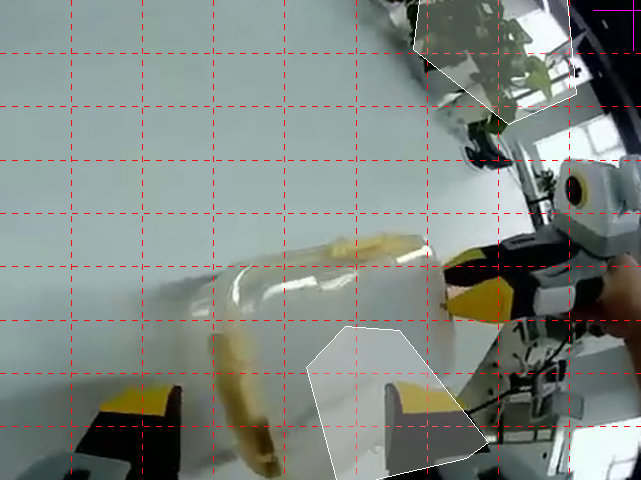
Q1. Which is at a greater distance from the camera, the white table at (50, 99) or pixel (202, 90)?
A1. Pixel (202, 90).

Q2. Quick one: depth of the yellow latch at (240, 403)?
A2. About 10.4cm.

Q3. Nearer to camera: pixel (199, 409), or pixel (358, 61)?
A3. Pixel (199, 409).

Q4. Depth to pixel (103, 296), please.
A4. About 13.4cm.

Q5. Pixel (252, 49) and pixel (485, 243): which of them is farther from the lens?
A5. Pixel (485, 243).

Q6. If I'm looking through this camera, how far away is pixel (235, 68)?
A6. About 23.6cm.

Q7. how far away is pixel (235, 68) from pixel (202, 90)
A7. About 4.7cm.

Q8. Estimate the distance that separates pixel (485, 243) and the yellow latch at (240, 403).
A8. About 60.1cm.

